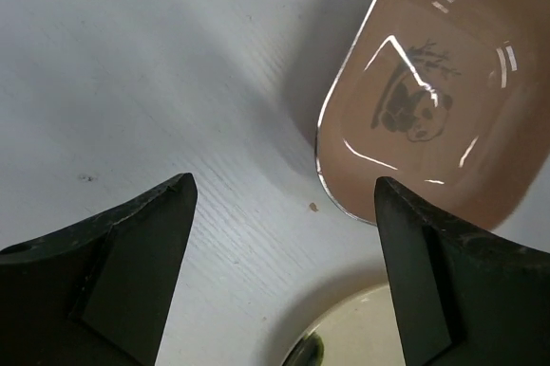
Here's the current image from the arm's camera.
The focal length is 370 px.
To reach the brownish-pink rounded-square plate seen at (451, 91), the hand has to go right.
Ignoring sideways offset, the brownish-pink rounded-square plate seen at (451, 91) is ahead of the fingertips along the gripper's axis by 8.4cm.
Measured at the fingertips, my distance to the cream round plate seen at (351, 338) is 16.5cm.
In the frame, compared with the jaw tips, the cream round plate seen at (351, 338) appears lower.
